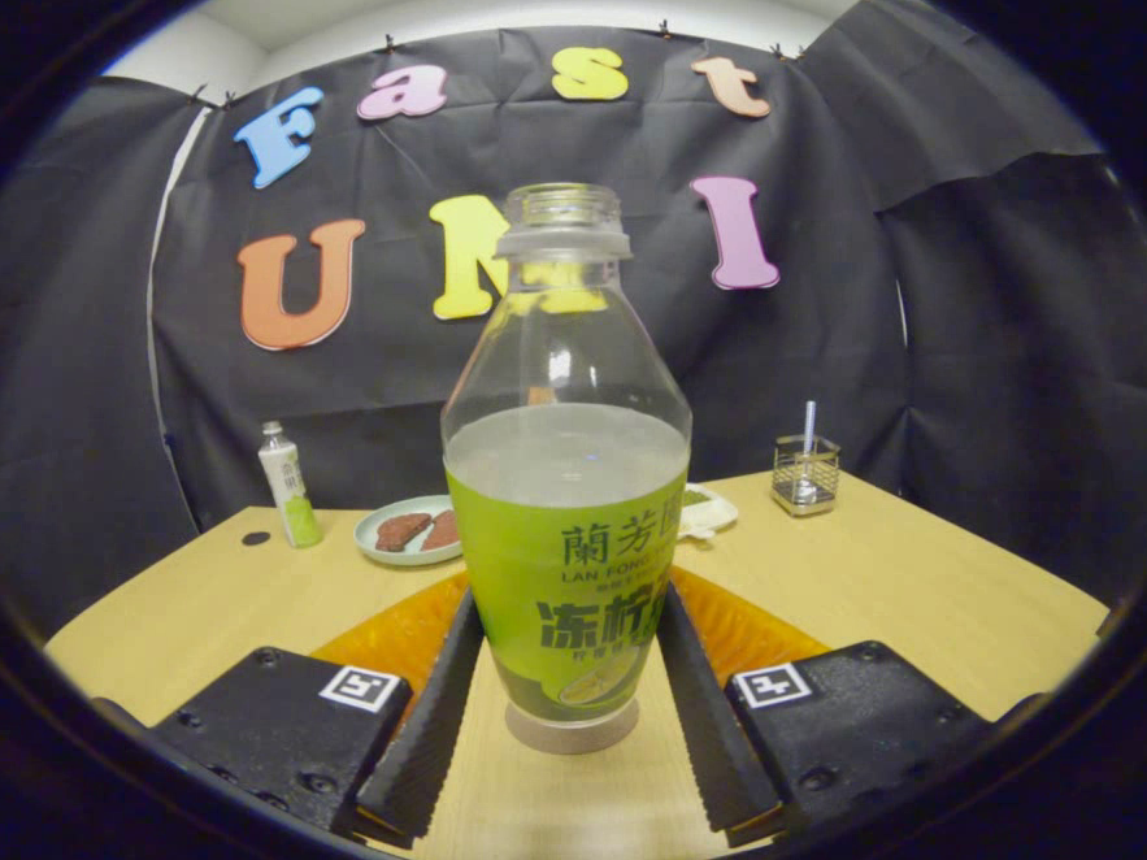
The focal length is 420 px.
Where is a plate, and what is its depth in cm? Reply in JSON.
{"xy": [431, 503], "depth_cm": 62.9}
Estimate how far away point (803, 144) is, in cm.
71.5
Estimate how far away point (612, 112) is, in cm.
68.4
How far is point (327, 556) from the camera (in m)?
0.47
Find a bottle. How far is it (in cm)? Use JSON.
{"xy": [564, 418], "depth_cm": 8.3}
